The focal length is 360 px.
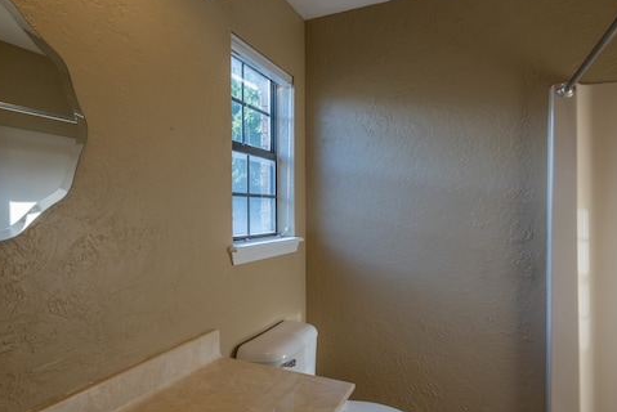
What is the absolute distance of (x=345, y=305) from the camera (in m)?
1.98

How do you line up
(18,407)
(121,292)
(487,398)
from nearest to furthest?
(18,407) < (121,292) < (487,398)

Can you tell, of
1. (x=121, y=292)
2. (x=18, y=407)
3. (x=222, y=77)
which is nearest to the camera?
(x=18, y=407)

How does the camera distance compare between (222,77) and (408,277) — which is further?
(408,277)

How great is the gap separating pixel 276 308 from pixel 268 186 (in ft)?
2.04

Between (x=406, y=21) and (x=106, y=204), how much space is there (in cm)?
172

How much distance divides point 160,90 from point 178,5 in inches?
12.0

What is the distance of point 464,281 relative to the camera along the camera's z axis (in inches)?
69.5

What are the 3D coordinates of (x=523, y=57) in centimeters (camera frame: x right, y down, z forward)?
(99, -68, 171)

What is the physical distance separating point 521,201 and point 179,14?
5.28 ft

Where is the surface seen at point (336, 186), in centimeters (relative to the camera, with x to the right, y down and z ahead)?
(16, -11, 201)

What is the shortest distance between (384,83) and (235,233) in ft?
3.68

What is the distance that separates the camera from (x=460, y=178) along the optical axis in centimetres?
178

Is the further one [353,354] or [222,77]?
[353,354]

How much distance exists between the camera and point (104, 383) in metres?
0.88

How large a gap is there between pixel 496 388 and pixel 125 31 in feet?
6.78

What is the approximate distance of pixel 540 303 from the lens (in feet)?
5.44

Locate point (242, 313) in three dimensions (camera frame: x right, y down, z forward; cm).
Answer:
(-28, 45, 146)

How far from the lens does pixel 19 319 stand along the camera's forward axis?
0.72 metres

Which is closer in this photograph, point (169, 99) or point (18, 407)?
point (18, 407)

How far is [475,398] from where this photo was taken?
173cm

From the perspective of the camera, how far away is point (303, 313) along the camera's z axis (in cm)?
203

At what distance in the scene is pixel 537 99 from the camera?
1.68m
